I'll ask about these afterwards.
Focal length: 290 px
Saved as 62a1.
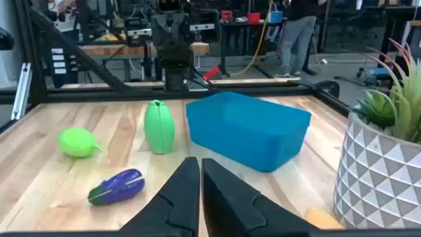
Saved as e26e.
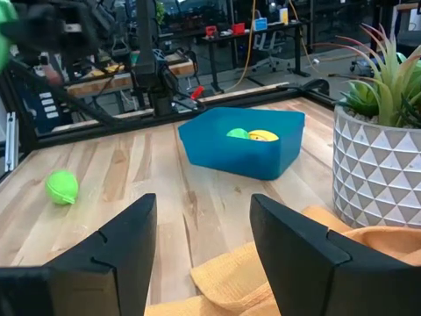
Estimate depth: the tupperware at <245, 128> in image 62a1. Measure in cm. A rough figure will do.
About 43 cm.
